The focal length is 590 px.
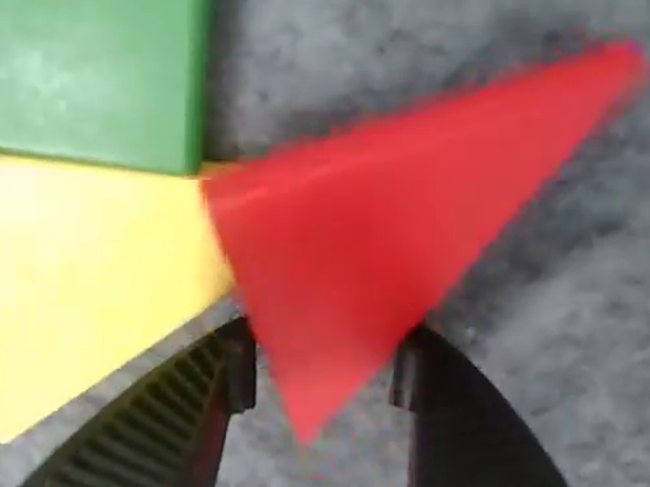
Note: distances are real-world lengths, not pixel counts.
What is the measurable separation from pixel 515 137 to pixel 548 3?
2.1 centimetres

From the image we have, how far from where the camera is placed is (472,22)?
0.09 meters

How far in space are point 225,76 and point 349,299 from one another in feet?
0.14

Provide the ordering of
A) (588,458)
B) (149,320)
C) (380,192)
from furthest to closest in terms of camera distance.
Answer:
(588,458) > (149,320) > (380,192)

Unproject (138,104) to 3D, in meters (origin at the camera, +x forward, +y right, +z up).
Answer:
(0.090, -0.029, 0.021)

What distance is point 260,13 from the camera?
0.09m

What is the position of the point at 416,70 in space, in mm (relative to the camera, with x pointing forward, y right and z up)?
(97, 15, 28)

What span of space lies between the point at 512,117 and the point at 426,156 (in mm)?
14

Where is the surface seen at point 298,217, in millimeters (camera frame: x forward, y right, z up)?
(91, -4, 4)

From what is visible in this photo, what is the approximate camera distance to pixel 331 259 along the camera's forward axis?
9.8cm

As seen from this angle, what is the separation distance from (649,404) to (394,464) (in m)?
0.06

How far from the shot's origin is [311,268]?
9.8 centimetres

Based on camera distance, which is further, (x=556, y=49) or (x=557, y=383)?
(x=557, y=383)

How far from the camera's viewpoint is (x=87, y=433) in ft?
0.29

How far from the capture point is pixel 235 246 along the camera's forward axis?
9.1cm

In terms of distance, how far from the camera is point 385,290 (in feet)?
0.35

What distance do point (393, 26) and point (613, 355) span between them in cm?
8.0

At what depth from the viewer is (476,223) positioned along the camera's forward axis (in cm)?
10.0

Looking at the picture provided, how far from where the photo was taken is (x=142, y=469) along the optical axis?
8.4 cm

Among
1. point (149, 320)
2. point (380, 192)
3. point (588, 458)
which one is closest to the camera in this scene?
point (380, 192)

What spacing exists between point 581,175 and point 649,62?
20mm

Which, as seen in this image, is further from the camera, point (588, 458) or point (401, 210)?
point (588, 458)
